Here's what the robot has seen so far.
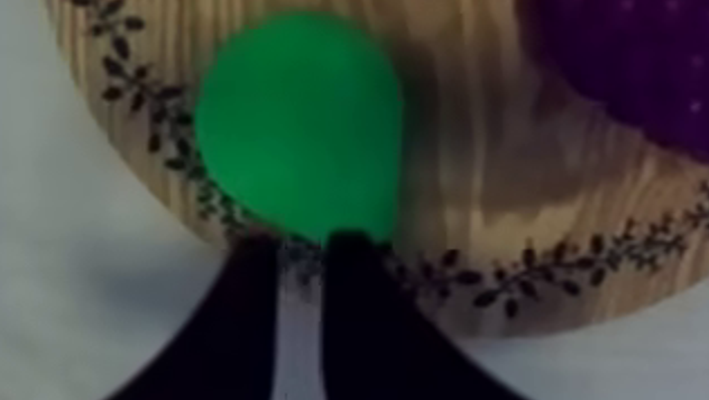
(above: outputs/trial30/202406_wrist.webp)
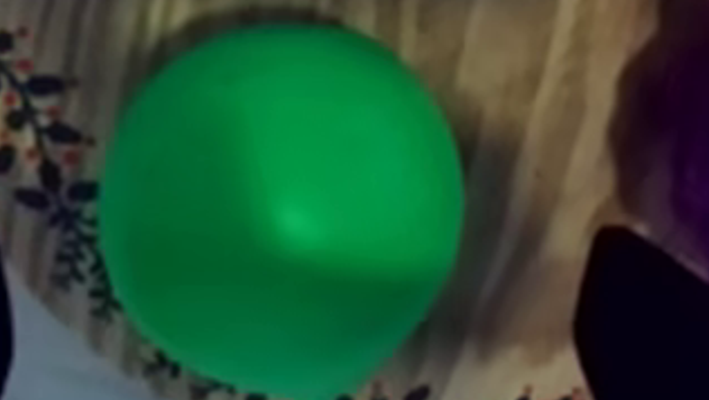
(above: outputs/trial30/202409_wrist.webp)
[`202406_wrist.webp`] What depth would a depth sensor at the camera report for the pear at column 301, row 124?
Around 10.4 in.
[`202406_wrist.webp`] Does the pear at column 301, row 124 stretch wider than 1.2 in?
Yes.
